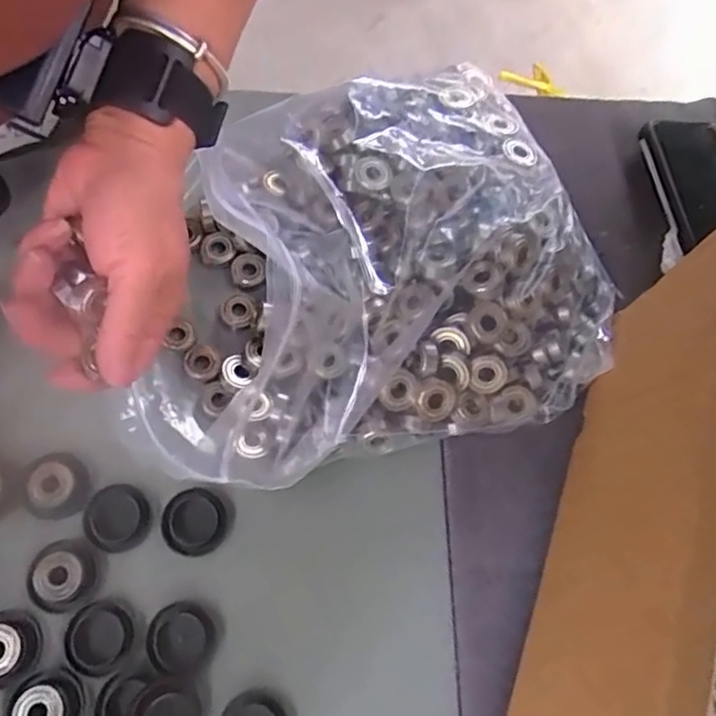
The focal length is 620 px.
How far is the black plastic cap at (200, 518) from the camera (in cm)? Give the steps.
Edges: (161, 522), (230, 522)
True size ≈ 3.5 cm
Apparent size = 230 - 161 = 69 px
Distance from the camera = focal length × true size / apparent size = 620 × 3.5 / 69 = 31.4 cm
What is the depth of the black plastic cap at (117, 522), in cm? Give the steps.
Edges: (117, 484), (117, 553)
True size ≈ 3.5 cm
Apparent size = 553 - 484 = 69 px
Distance from the camera = focal length × true size / apparent size = 620 × 3.5 / 69 = 31.4 cm
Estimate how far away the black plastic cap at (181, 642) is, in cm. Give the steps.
Edges: (181, 601), (181, 673)
True size ≈ 3.4 cm
Apparent size = 673 - 601 = 72 px
Distance from the camera = focal length × true size / apparent size = 620 × 3.4 / 72 = 29.3 cm
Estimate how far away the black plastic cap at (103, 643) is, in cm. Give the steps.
Edges: (99, 600), (99, 677)
True size ≈ 3.6 cm
Apparent size = 677 - 600 = 77 px
Distance from the camera = focal length × true size / apparent size = 620 × 3.6 / 77 = 29.0 cm
